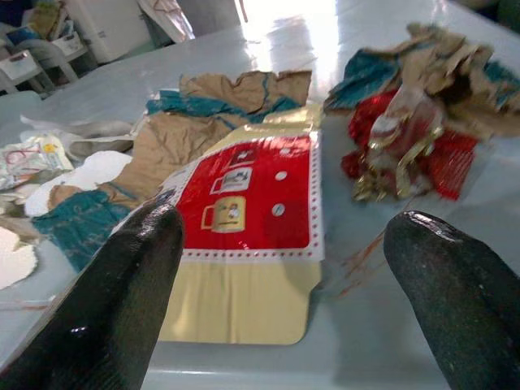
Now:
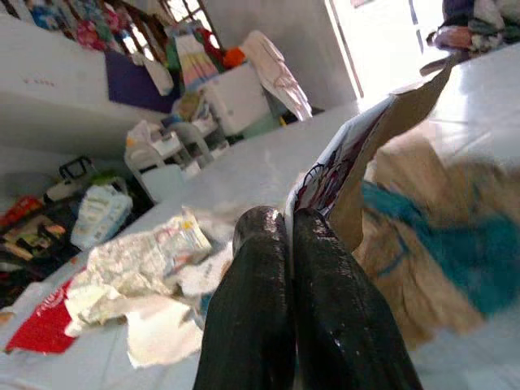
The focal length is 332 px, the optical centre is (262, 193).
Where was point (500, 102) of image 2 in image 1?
[345, 32]
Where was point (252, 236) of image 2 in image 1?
on the gripper
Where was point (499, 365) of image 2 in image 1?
hidden
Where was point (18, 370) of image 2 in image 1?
out of view
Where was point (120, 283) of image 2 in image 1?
out of view
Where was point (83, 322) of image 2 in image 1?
out of view
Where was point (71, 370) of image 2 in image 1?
out of view
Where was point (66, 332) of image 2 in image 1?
out of view
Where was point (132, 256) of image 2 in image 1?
out of view
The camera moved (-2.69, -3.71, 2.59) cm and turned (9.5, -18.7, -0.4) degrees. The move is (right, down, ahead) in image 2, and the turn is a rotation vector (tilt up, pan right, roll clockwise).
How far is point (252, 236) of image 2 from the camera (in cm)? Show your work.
Same point in image 1: it moves with the camera, so can't triangulate
Depth by eye ~ 7.9 cm
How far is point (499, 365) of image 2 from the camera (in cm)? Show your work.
Same point in image 1: hidden, so can't triangulate
Depth by eye ~ 14.5 cm
